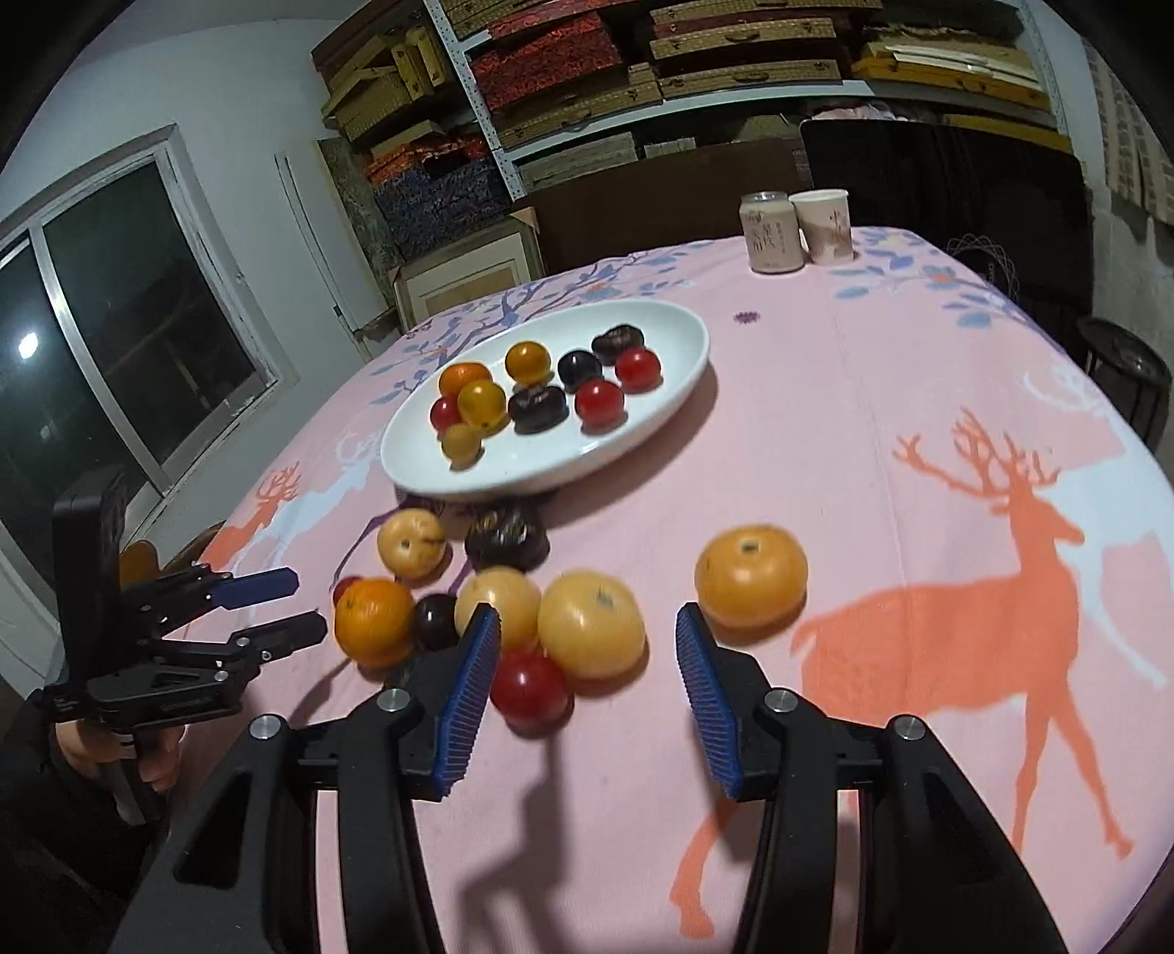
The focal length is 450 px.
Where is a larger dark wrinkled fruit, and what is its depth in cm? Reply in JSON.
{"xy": [507, 534], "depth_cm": 22.3}
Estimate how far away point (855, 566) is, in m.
0.17
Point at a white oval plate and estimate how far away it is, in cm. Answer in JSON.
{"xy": [507, 455], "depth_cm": 30.0}
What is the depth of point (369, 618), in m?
0.19
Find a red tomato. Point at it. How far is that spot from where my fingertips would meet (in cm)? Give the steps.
Where the fingertips would meet: at (594, 625), depth ≈ 12.9 cm
Red tomato: at (601, 398), depth ≈ 26.7 cm
Ahead = object depth - fingertip depth = 26.7 - 12.9 = 13.8 cm
Right of the fingertips ≈ 0.5 cm
Down from the fingertips ≈ -9.8 cm
Total distance = sqrt(ahead^2 + right^2 + down^2) = sqrt(13.8^2 + 0.5^2 + (-9.8)^2) = 16.9 cm
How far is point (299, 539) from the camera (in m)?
0.33
